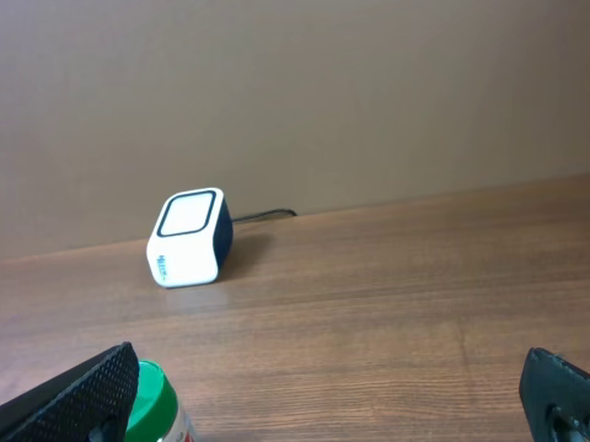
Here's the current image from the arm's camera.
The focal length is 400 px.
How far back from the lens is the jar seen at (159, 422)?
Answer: approx. 0.227 metres
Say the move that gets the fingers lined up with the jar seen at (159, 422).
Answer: left: 0.098 metres, down: 0.130 metres
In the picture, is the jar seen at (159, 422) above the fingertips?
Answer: no
